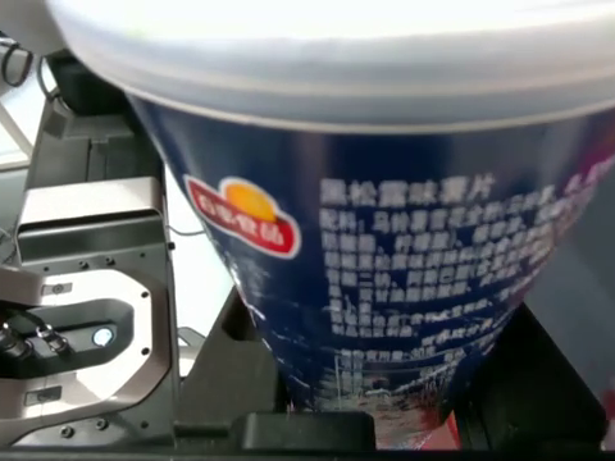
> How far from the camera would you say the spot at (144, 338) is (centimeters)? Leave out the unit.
41
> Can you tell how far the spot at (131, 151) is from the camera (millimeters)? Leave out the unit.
569
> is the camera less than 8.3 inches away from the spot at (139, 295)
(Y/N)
N
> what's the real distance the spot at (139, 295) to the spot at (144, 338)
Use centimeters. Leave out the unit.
5
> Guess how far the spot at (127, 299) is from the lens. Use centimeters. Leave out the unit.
44
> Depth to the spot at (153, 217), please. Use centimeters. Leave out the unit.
51
